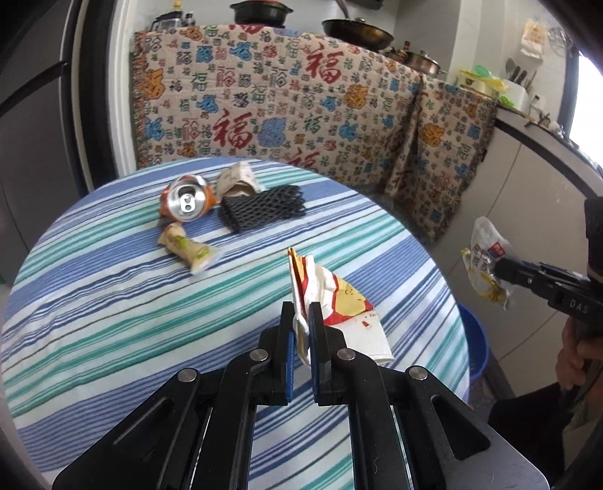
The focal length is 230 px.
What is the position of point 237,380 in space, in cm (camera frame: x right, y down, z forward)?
(-2.0, 4.1, 6.5)

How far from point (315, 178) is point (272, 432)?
443 mm

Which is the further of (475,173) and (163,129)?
(475,173)

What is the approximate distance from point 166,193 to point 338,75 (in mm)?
613

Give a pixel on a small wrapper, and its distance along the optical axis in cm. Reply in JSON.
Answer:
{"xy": [187, 249], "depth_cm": 22.8}

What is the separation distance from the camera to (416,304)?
25.8 cm

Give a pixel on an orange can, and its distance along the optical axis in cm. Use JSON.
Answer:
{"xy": [187, 200], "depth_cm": 25.4}

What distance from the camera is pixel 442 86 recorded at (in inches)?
22.79

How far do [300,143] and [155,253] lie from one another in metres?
0.598

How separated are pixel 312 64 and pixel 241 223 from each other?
1.804 feet

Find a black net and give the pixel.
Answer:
[264, 207]

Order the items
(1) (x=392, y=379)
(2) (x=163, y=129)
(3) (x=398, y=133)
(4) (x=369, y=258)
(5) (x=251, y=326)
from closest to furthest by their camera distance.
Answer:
(1) (x=392, y=379)
(5) (x=251, y=326)
(4) (x=369, y=258)
(2) (x=163, y=129)
(3) (x=398, y=133)

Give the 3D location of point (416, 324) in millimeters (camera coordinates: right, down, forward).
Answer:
(132, 82, 235)

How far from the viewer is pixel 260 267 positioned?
0.850ft

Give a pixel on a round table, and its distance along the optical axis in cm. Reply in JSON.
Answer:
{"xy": [113, 302], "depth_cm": 18.2}

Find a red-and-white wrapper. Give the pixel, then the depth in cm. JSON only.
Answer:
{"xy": [339, 302], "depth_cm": 13.0}

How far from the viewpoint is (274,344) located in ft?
0.287

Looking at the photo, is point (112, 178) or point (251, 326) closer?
point (251, 326)

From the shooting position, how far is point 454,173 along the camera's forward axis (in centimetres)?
65.7

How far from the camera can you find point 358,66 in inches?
21.22

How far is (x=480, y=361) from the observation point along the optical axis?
429mm

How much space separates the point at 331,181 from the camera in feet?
1.532
